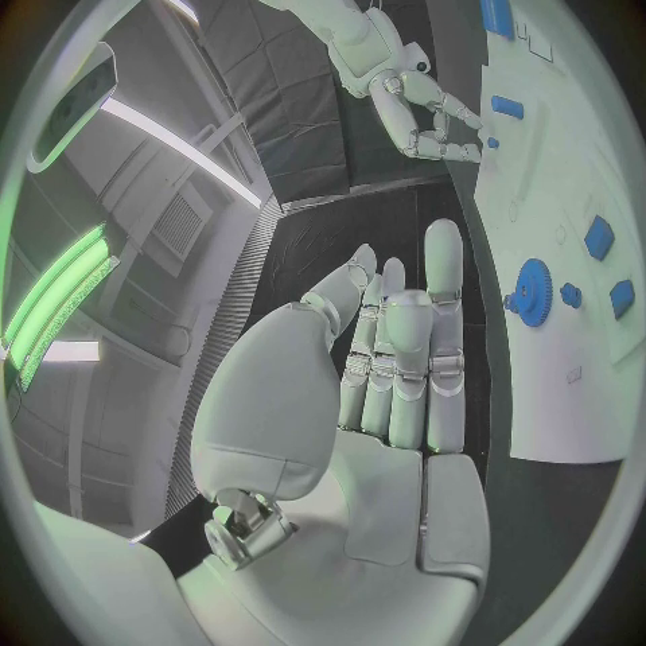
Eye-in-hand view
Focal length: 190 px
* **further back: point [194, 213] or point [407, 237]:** point [194, 213]
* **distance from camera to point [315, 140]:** 104.7 centimetres
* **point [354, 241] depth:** 106.4 centimetres
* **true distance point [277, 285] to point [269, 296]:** 7.9 centimetres
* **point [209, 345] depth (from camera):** 128.8 centimetres
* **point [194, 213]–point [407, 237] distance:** 220.8 centimetres
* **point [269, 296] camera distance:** 119.0 centimetres
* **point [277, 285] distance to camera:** 119.9 centimetres
